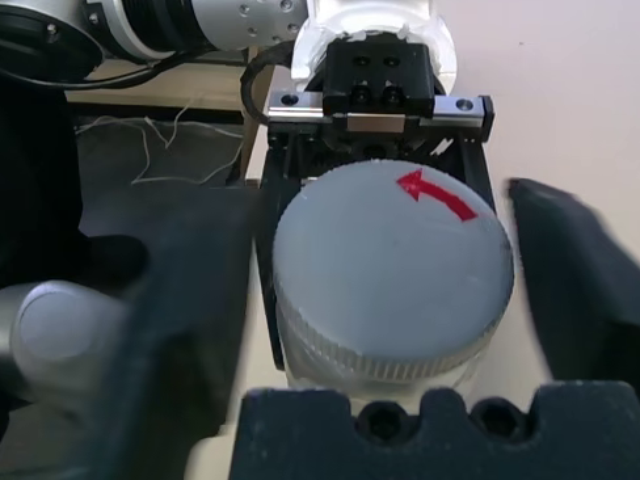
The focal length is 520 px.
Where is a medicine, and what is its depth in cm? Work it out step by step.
Location: (394, 269)
Endpoints: (276, 286), (512, 286)
Size in the image = 512 - 276 = 236 px
True size ≈ 4.8 cm
Depth = focal length * true size / size in the image = 520 * 4.8 / 236 = 10.6 cm
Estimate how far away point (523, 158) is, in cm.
39.3
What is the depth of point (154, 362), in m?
0.072
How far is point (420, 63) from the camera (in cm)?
17.1
